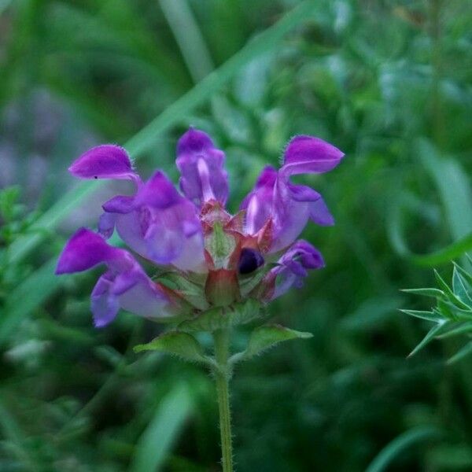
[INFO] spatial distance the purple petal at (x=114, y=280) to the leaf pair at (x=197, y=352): 1.8 cm
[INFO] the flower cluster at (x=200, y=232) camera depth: 20.8 cm
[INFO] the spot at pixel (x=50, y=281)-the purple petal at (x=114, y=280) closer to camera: the purple petal at (x=114, y=280)
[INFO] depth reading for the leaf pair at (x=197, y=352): 21.0 cm
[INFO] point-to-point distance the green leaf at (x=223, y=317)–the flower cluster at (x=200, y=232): 1.4 cm
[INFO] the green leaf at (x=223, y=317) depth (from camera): 20.8 cm
